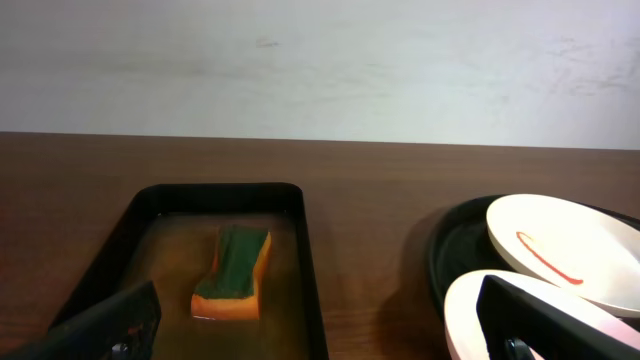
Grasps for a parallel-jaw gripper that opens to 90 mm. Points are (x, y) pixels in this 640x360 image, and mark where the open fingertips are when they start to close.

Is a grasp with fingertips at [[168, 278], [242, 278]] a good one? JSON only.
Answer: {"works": false, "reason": "finger_hits_object"}

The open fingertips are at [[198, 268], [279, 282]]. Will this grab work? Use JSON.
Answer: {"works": true}

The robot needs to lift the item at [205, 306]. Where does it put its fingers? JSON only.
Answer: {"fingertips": [[203, 273], [275, 277]]}

